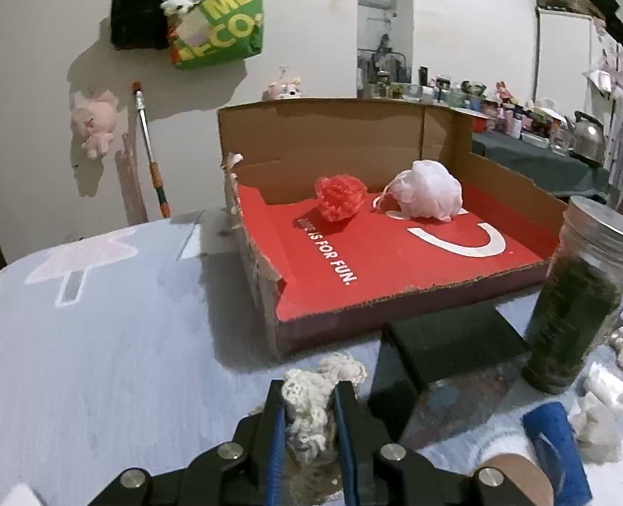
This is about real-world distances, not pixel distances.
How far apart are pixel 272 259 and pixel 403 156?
29.1cm

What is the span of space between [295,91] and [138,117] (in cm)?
61.5

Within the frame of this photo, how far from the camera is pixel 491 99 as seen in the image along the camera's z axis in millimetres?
1494

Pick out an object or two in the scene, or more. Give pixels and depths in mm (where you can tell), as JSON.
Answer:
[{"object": "black box", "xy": [452, 343], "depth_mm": 129}, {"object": "blue roll", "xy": [556, 460], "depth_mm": 114}, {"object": "red knitted ball", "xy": [339, 197], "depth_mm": 336}, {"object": "red cardboard box", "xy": [393, 270], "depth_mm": 285}, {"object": "white mesh puff", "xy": [425, 189]}]

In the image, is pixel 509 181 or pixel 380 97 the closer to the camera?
pixel 509 181

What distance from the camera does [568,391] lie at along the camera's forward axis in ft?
0.54

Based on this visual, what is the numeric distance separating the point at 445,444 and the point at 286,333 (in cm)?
11.3

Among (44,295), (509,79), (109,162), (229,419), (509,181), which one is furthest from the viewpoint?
(509,79)

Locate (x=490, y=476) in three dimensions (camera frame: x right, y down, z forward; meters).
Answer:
(0.045, 0.053, 0.057)

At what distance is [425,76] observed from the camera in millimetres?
1345

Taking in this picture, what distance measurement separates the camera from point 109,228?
1.21 metres

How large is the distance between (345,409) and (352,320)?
104mm

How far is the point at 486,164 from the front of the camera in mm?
412

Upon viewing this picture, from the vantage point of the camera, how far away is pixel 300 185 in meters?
0.42

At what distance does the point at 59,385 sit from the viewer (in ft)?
0.55

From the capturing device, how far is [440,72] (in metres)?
1.37

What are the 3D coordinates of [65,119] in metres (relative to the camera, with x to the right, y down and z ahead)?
(-0.953, -0.584, 0.933)

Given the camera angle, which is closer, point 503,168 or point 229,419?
point 229,419
